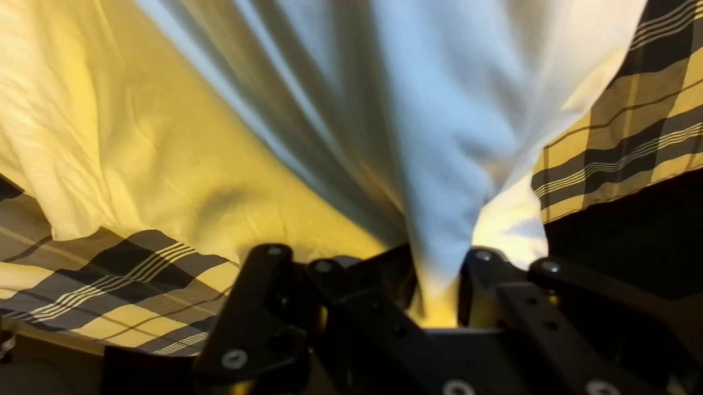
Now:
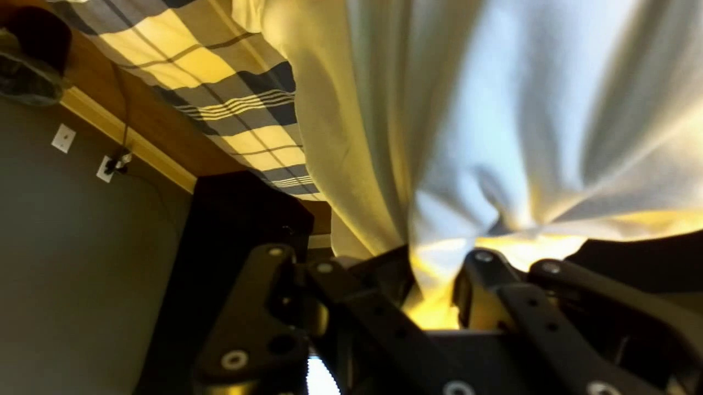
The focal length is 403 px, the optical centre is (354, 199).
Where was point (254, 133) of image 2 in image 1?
[106, 317]
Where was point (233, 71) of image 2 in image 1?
[48, 272]
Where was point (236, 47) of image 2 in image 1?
[40, 251]
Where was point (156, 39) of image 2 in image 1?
out of view
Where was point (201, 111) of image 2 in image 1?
[32, 315]
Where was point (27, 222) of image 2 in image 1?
out of view
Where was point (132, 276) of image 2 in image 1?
out of view
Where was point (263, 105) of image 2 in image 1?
[102, 292]
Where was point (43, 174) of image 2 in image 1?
out of view
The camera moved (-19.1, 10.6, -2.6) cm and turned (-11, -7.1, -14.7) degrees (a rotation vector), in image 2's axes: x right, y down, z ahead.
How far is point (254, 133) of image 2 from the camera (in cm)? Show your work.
Match in image 1: (106, 317)
Lens distortion: small
With the camera's turn undone = (106, 317) rotated by (11, 7.1, 14.7) degrees = (164, 178)
Shift in x = 164 - 254 = -90 px
Pixels from centre = 164 - 354 = -190 px
Depth = (focal length * move right - pixels from centre * move ahead) / shift = (403 * (-19.1) - (-190) * (-2.6)) / (-90) = (-7697.3 - 494) / (-90) = -8191.3 / (-90) = 91.0 cm
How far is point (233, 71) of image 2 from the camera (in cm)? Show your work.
Match in image 1: (48, 272)
Lens distortion: small
With the camera's turn undone = (48, 272) rotated by (11, 7.1, 14.7) degrees = (121, 125)
Shift in x = 121 - 233 = -112 px
Pixels from centre = 121 - 354 = -233 px
Depth = (focal length * move right - pixels from centre * move ahead) / shift = (403 * (-19.1) - (-233) * (-2.6)) / (-112) = (-7697.3 - 605.8) / (-112) = -8303.1 / (-112) = 74.1 cm
